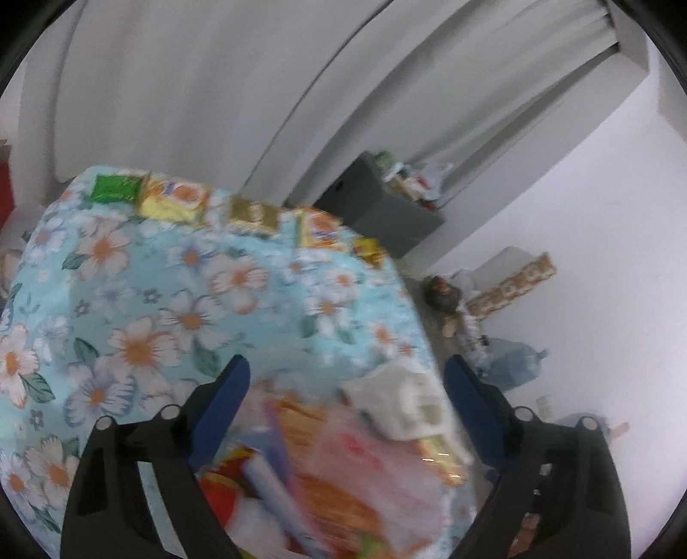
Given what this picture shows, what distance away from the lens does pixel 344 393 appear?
0.928 ft

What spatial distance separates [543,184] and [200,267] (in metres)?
1.661

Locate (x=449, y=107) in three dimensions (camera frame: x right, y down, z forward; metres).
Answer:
(0.526, -0.901, 1.009)

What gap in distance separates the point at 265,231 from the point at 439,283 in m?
1.417

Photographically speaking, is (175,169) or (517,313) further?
(517,313)

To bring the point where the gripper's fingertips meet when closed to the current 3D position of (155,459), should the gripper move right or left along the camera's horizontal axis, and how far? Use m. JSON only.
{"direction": "left", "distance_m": 0.054}

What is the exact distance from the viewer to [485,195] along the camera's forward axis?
132.0 cm

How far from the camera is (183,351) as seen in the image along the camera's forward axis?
0.640 ft

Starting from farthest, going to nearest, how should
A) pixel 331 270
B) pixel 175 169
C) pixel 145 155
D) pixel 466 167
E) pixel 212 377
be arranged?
pixel 466 167, pixel 175 169, pixel 145 155, pixel 331 270, pixel 212 377

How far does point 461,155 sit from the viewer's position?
1352 mm

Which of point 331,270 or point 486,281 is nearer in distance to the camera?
point 331,270

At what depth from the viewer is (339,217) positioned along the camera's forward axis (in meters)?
1.245

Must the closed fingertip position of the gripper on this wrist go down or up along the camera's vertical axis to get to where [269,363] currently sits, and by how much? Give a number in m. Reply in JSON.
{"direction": "down", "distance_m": 0.039}

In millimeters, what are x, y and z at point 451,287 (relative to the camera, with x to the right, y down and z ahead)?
(664, -10, 1547)

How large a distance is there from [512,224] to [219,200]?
169.4 centimetres

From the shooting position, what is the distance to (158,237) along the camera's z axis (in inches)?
9.15

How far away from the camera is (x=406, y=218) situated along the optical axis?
1.250m

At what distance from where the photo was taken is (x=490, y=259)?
1793 millimetres

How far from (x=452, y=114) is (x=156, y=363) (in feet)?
4.869

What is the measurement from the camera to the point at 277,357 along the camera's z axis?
259 millimetres

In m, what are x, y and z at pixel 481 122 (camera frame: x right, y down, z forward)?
(0.766, -0.929, 1.113)

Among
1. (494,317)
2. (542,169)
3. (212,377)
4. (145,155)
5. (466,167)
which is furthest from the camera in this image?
(494,317)

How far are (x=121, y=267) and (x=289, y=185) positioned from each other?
971 mm

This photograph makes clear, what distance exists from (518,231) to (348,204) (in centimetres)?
125.5

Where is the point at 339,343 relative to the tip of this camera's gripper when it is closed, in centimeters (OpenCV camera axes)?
(-0.4, 3.2, 19.4)

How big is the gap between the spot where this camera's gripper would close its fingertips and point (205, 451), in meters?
0.080
